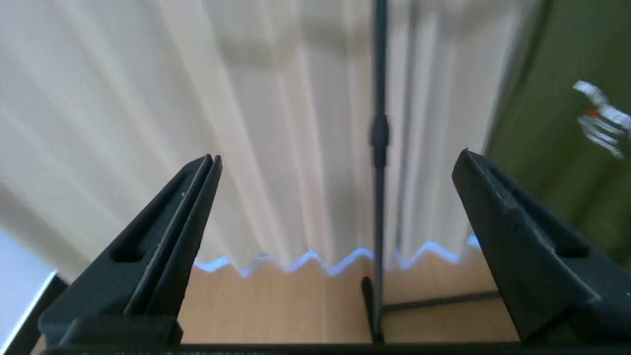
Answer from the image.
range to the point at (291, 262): 48.7 in
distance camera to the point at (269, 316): 45.6 in
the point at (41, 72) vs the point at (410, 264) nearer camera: the point at (41, 72)
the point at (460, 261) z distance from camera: 46.8 in
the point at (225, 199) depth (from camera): 40.3 in
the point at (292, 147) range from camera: 35.8 in
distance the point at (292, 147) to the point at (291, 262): 20.8 in
